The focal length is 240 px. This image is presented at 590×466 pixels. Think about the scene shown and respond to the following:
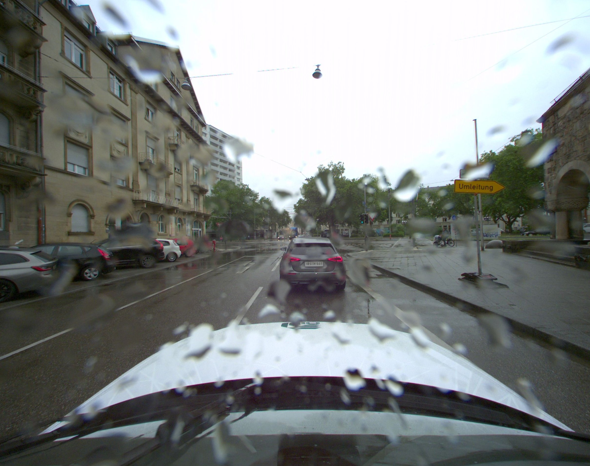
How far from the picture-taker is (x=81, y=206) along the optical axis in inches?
630

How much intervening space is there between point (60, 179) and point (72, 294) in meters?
11.0

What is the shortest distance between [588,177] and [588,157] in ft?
2.48

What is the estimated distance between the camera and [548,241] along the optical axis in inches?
434

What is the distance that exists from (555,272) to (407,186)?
4.85 meters

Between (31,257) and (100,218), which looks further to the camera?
(100,218)

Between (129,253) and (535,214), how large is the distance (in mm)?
15833

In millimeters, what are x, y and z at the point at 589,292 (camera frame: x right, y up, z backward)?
(5951, -1181, -4748)

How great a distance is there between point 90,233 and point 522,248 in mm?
25326

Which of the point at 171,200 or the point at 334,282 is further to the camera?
the point at 171,200

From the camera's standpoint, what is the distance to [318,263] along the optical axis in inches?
233

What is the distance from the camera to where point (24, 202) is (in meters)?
12.4

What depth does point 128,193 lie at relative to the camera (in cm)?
2007

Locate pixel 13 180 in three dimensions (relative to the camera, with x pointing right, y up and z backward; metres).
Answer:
(-14.05, 2.60, -12.01)

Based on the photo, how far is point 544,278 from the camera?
6.09m

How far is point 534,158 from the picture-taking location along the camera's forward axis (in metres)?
5.58

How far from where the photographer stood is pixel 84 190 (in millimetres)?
15949

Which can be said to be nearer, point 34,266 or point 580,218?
point 34,266

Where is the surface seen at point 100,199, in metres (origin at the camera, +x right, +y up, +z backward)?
(-13.93, 2.39, -17.18)

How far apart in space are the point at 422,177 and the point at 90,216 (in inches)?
793

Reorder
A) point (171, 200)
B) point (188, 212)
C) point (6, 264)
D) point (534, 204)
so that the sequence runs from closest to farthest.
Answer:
point (534, 204) < point (6, 264) < point (171, 200) < point (188, 212)

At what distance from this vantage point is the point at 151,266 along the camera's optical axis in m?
13.0

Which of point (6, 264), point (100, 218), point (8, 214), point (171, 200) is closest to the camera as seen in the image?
point (6, 264)
